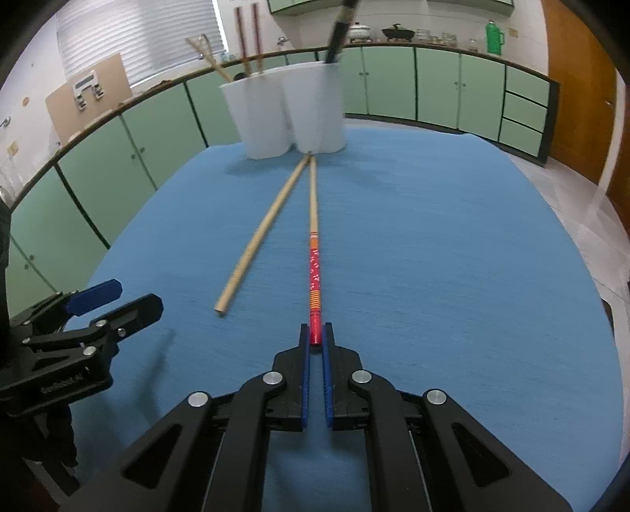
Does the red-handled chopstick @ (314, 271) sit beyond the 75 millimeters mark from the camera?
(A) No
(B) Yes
(B)
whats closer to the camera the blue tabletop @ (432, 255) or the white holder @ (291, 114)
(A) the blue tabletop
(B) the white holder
(A)
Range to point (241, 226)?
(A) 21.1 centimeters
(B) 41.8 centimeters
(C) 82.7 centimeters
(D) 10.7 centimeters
(A)
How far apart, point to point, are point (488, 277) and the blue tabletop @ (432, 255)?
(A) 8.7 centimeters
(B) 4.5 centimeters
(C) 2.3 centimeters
(B)
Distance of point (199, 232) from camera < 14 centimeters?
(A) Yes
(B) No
(B)
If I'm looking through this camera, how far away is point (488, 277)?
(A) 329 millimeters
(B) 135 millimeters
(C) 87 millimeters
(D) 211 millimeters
(B)
